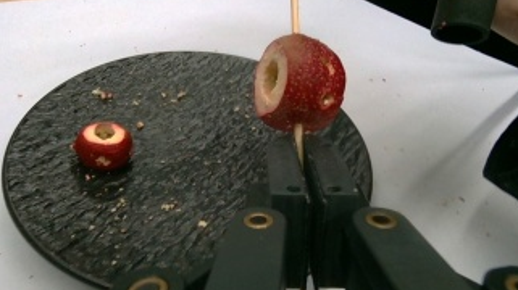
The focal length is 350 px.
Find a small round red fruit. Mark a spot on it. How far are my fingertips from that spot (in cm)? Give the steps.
Where the fingertips would meet: at (293, 168), depth ≈ 11.4 cm
Small round red fruit: at (102, 145), depth ≈ 18.7 cm
Forward = object depth - fingertip depth = 18.7 - 11.4 = 7.3 cm
Right of the fingertips ≈ -9.6 cm
Down from the fingertips ≈ -0.7 cm
Distance = sqrt(forward^2 + right^2 + down^2) = sqrt(7.3^2 + (-9.6)^2 + (-0.7)^2) = 12.1 cm
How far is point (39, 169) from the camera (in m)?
0.181
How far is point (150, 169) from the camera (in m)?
0.205
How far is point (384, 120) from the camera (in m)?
0.299
